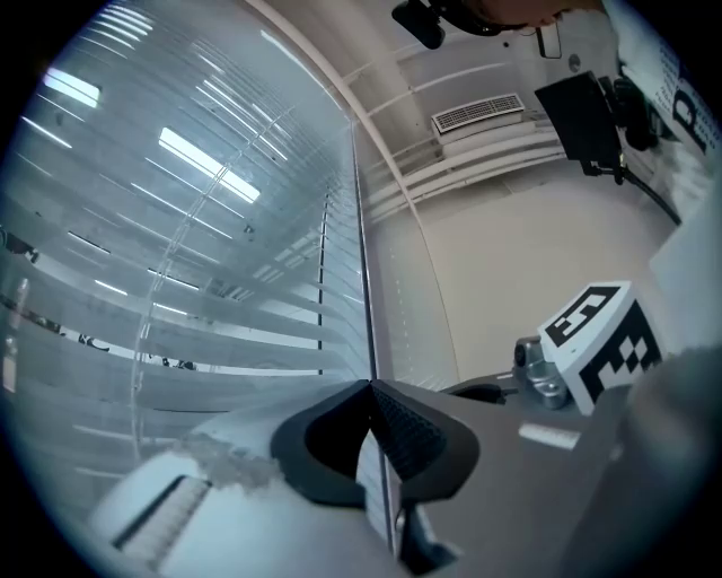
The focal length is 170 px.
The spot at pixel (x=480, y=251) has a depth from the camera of 156.8 cm.
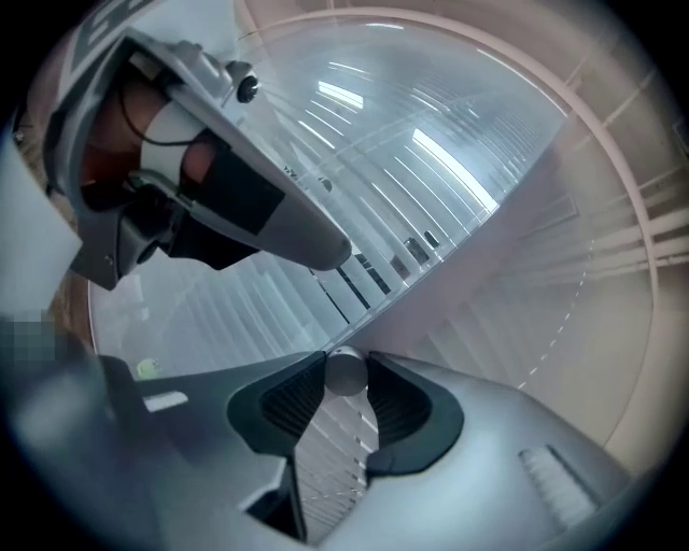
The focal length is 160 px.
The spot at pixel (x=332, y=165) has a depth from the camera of 18.5 cm.
